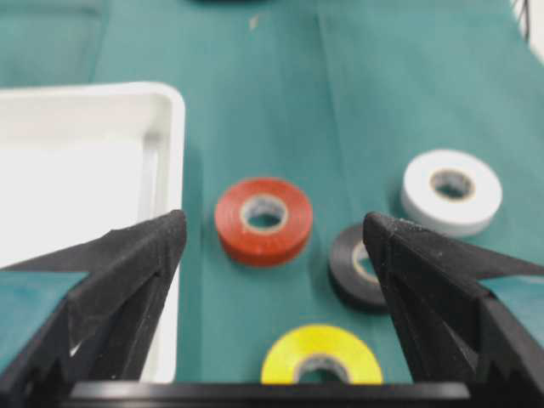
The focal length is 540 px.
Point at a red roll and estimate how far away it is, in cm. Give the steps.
Location: (235, 229)
Endpoints: (215, 222), (312, 222)
Apparent size = 312 − 215 = 97 px
Real size ≈ 7.3 cm
Distance = focal length × real size ÷ apparent size = 540 × 7.3 ÷ 97 = 40.6 cm
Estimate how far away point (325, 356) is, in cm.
34.1
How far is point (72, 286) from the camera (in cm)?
8.7
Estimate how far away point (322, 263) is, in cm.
40.6
